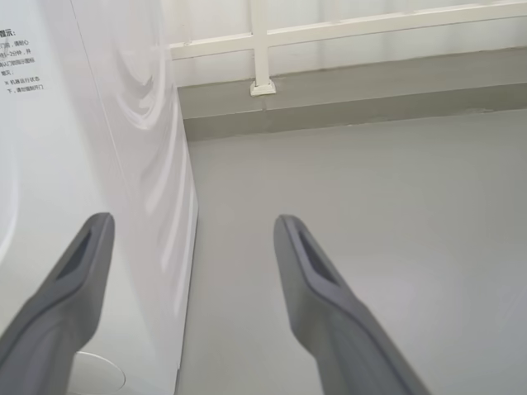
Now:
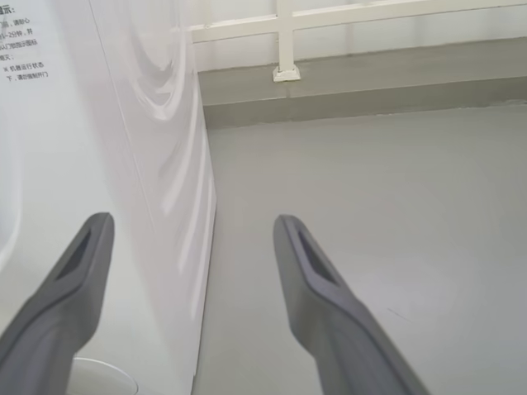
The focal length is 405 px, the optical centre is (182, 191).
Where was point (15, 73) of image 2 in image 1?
[14, 86]
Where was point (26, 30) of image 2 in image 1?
[25, 50]
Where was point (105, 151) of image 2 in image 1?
[93, 154]
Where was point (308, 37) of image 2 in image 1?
[282, 53]
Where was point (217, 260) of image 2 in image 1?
[200, 263]
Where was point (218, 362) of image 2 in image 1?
[201, 356]
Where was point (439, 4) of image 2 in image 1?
[402, 22]
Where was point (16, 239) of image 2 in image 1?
[12, 236]
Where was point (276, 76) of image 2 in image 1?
[253, 90]
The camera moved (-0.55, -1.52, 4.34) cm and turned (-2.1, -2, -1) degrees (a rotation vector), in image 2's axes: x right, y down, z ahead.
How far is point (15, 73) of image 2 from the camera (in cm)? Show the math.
Same point in image 1: (14, 86)
Lens distortion: small
Without the rotation = (14, 86) rotated by (2.1, 2, 1) degrees = (31, 69)
Parallax in x = 31 − 15 = 16 px
Pixels from centre = 31 − 182 = -151 px
Depth = (focal length × move right − pixels from centre × move ahead) ÷ parallax = (405 × (-0.55) − (-151) × 4.34) ÷ 16 = (-222.75 − (-655.34)) ÷ 16 = 432.59 ÷ 16 = 27.0 cm
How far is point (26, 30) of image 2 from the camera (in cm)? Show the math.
Same point in image 1: (25, 50)
Lens distortion: small
Without the rotation = (25, 50) rotated by (2.1, 2, 1) degrees = (42, 32)
Parallax in x = 42 − 26 = 16 px
Pixels from centre = 42 − 182 = -140 px
Depth = (focal length × move right − pixels from centre × move ahead) ÷ parallax = (405 × (-0.55) − (-140) × 4.34) ÷ 16 = (-222.75 − (-607.6)) ÷ 16 = 384.85 ÷ 16 = 24.1 cm
